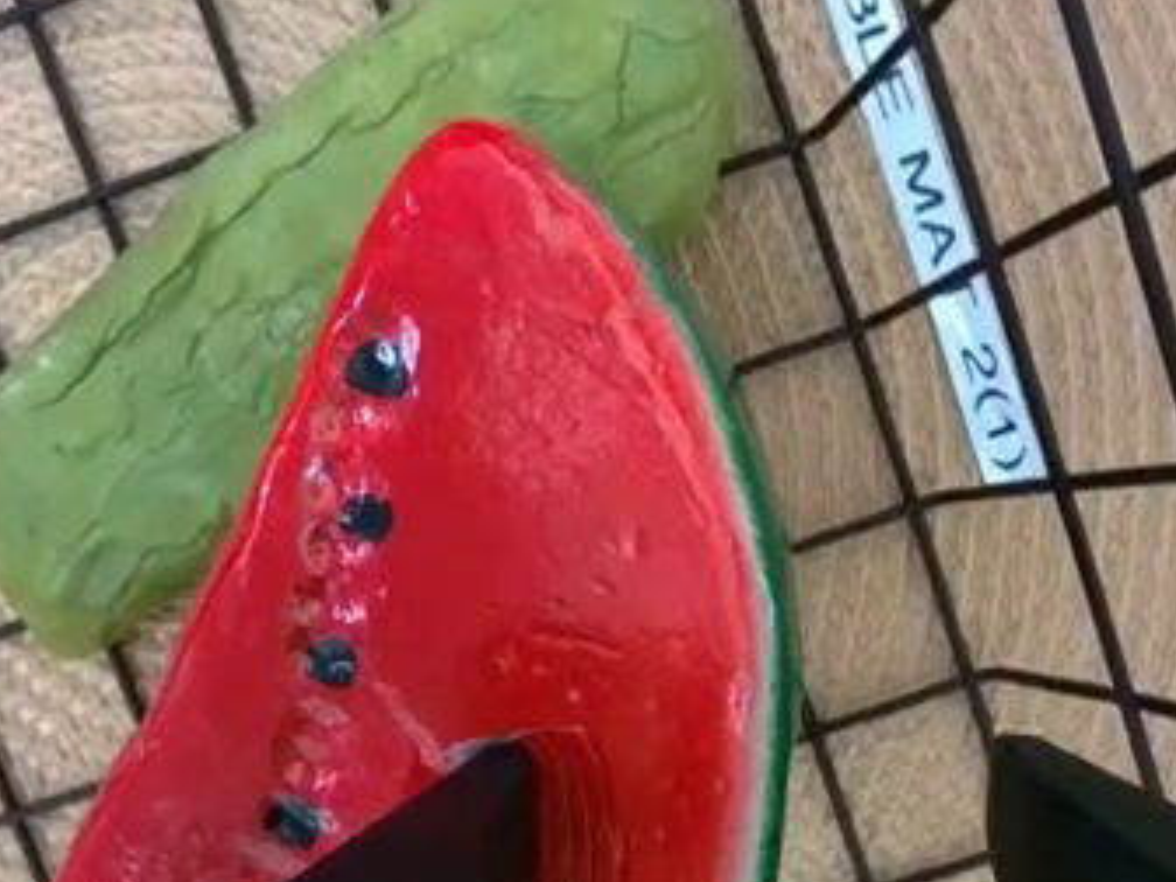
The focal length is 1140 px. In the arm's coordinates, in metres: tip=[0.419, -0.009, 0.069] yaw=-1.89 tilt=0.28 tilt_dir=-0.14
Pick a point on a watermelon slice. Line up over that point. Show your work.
Watermelon slice: at (498, 579)
Where the gripper would land: (759, 794)
Offset right in the picture: about -0.024 m
Offset up in the picture: about 0.022 m
Picture right, in the arm's axes = (cos(yaw), sin(yaw)) = (cos(-1.89), sin(-1.89)) = (-0.314, -0.949)
Picture up, in the arm's axes = (-sin(yaw), cos(yaw)) = (0.949, -0.314)
Move = offset right * picture right + offset up * picture up = -0.024 * (-0.314, -0.949) + 0.022 * (0.949, -0.314) = (0.028, 0.016) m
New position = tip + move = (0.419, -0.009) + (0.028, 0.016) = (0.447, 0.007) m
Distance to move = sqrt(0.028^2 + 0.016^2) = 0.032 m
Already lined up (within 0.02 m)? 0.032 >= 0.02, so no
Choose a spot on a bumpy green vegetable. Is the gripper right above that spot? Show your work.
Bumpy green vegetable: at (561, 43)
Where the gripper would land: (759, 794)
Offset right in the picture: about -0.021 m
Offset up in the picture: about 0.080 m
Picture right, in the arm's axes = (cos(yaw), sin(yaw)) = (cos(-1.89), sin(-1.89)) = (-0.314, -0.949)
Picture up, in the arm's axes = (-sin(yaw), cos(yaw)) = (0.949, -0.314)
Move = offset right * picture right + offset up * picture up = -0.021 * (-0.314, -0.949) + 0.080 * (0.949, -0.314) = (0.083, -0.005) m
New position = tip + move = (0.419, -0.009) + (0.083, -0.005) = (0.502, -0.014) m
Distance to move = sqrt(0.083^2 + (-0.005)^2) = 0.083 m
Lined up (within 0.02 m)? 0.083 >= 0.02, so no
